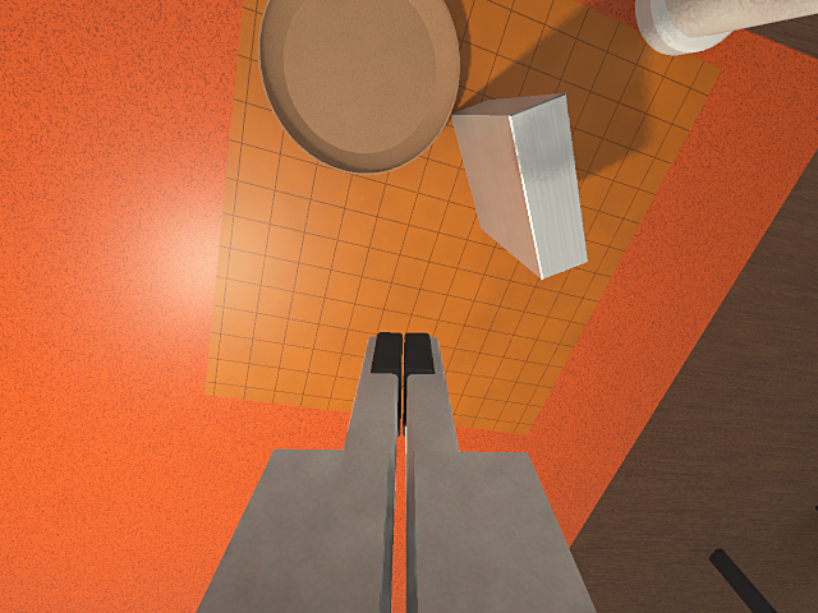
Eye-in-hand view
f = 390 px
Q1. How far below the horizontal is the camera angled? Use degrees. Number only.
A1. 62

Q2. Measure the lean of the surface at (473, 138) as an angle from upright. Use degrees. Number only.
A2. 0

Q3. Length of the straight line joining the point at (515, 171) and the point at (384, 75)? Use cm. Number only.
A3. 14.3

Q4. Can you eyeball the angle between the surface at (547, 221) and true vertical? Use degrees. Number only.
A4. 90

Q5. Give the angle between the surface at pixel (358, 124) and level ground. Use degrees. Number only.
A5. 0

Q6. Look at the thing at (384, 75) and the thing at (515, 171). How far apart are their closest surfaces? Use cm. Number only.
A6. 0.4

